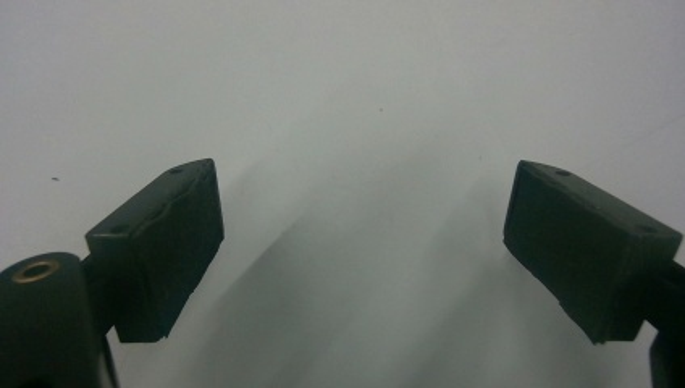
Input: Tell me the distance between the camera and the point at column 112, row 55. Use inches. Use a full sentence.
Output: The depth of the point at column 112, row 55 is 6.4 inches.
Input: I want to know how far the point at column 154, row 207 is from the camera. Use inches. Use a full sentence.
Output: The range from the camera to the point at column 154, row 207 is 2.8 inches.
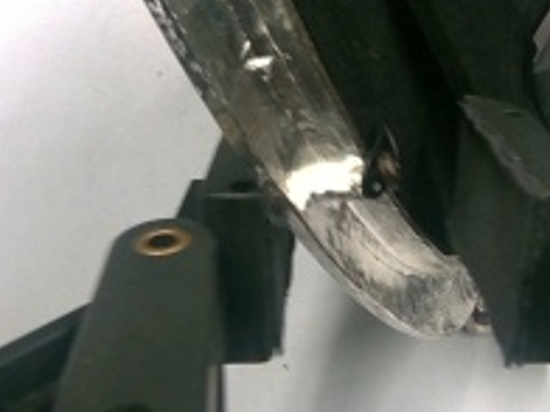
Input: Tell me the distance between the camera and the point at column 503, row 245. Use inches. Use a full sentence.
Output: The depth of the point at column 503, row 245 is 3.3 inches.
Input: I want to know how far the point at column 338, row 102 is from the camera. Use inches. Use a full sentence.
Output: The range from the camera to the point at column 338, row 102 is 3.3 inches.
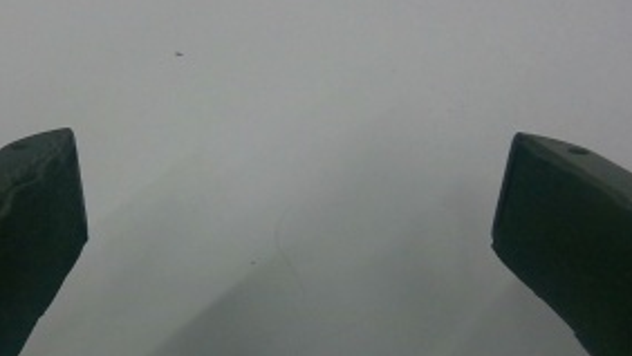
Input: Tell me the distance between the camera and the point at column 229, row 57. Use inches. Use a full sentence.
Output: The depth of the point at column 229, row 57 is 6.5 inches.
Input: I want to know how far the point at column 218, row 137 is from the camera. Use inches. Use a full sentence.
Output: The range from the camera to the point at column 218, row 137 is 5.8 inches.
